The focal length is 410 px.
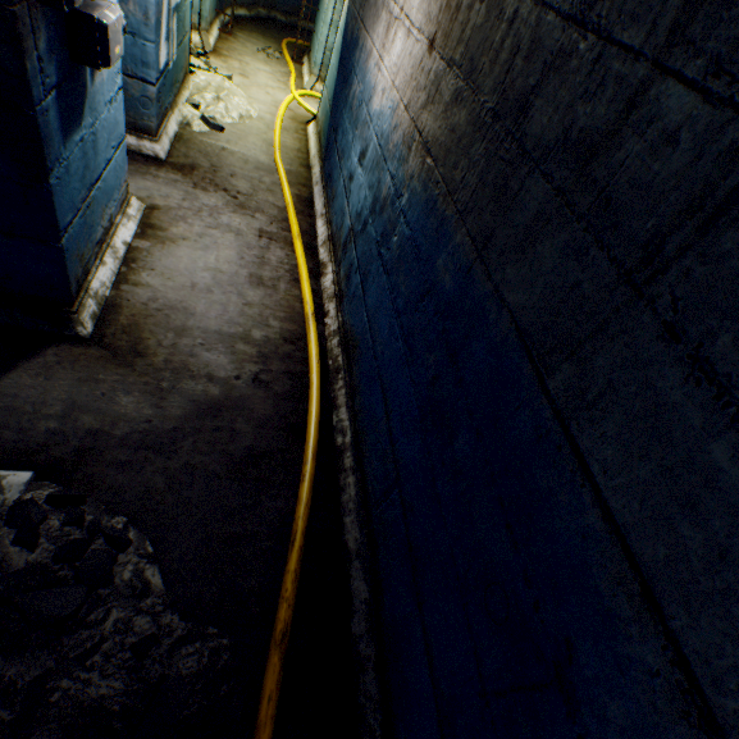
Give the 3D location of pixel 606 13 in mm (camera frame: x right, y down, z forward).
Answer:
(634, -949, 1113)

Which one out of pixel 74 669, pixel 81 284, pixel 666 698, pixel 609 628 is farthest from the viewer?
pixel 81 284

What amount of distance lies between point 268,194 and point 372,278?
2484 millimetres

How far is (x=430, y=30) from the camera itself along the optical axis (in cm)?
236

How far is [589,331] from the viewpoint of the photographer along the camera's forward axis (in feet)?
3.41

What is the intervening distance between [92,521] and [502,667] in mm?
1785

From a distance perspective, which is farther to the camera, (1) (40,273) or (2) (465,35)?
(1) (40,273)

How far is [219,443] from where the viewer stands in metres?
2.42

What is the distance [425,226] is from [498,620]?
5.57 feet

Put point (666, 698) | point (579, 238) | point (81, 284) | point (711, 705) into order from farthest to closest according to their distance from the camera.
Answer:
point (81, 284)
point (579, 238)
point (666, 698)
point (711, 705)

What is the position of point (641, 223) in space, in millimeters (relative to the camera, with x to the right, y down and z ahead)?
(630, -337, 949)

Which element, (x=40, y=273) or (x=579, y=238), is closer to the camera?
(x=579, y=238)

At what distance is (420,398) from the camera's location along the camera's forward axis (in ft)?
6.05

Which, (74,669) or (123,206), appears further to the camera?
(123,206)

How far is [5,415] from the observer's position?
2118 mm

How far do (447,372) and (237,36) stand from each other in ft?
30.4

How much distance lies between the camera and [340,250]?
366 cm

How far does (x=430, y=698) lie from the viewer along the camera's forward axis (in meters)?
1.44

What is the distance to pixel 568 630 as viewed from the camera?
37.9 inches

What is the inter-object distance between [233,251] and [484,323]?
9.34ft

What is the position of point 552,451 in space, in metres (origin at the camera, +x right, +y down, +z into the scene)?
(0.50, 0.22, 1.09)

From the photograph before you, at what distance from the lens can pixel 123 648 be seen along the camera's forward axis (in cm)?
158

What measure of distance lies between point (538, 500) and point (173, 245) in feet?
11.2
